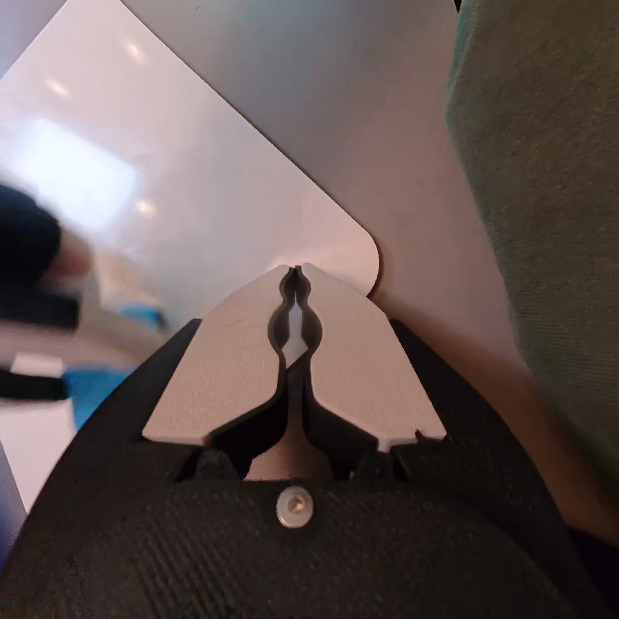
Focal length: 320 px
The estimated depth of the point at [378, 143] from the camera is 147 mm.
The point at [224, 24] appears at a camera distance of 180 mm.
In this image, the depth of the point at [8, 494] is roughly 179 mm.
The estimated depth of the point at [434, 194] from the camera is 138 mm.
